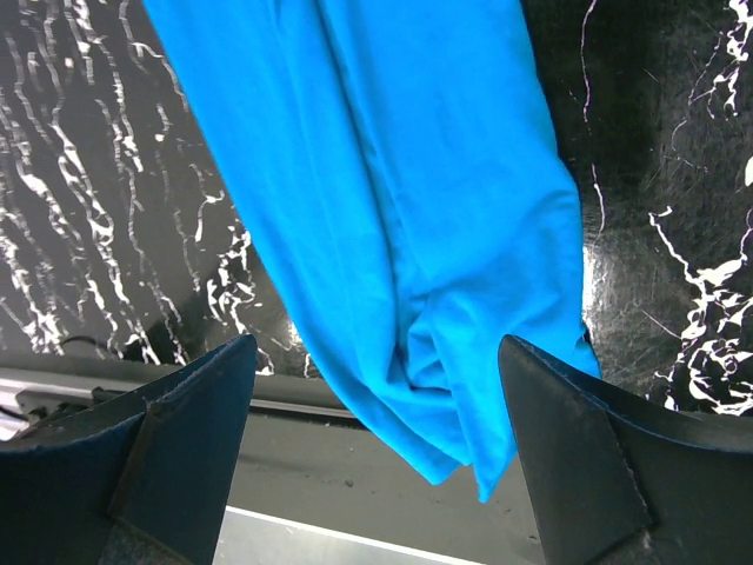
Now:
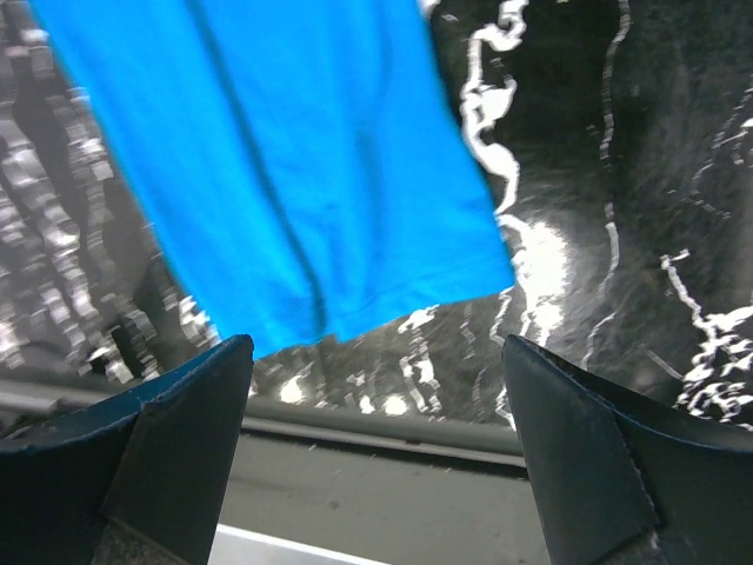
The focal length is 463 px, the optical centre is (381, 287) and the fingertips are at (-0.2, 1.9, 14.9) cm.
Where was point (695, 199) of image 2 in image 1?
[673, 156]
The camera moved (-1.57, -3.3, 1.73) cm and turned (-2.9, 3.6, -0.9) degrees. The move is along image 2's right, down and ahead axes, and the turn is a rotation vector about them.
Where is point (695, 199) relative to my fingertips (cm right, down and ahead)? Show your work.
In image 1: (673, 156)
Lens distortion: small
Without the rotation = (673, 156) rotated by (2.9, -3.6, 0.9) degrees = (640, 140)
Shift in y = 140 - 199 = -59 px
Pixels from centre = 140 - 287 = -147 px
Depth = (focal length * move down - pixels from centre * move ahead) / shift = (463 * (-3.3) - (-147) * 1.73) / (-59) = (-1527.9 - (-254.31)) / (-59) = -1273.59 / (-59) = 21.6 cm
Right of the camera: about 14.9 cm
Down from the camera: about -4.2 cm
From the fingertips = (right, down, depth) - fingertips = (14.9, -4.2, 21.6) - (-0.2, 1.9, 14.9) = (15.1, -6.1, 6.7) cm
Would closing now pinch that exact spot? no
